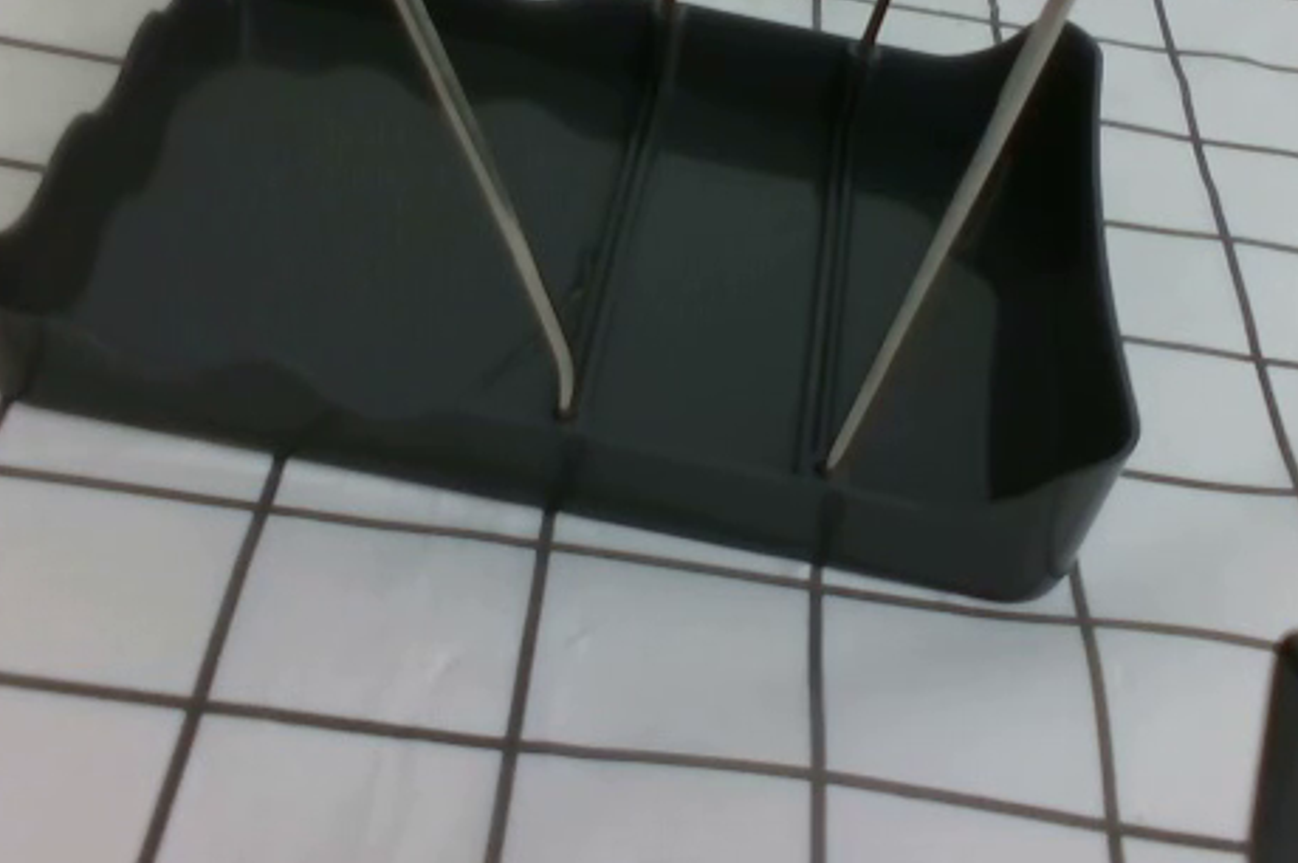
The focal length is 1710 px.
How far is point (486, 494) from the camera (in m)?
0.32
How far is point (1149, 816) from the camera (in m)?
0.30
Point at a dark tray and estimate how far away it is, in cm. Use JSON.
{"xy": [249, 260], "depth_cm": 35.5}
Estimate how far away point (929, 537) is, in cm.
31.4
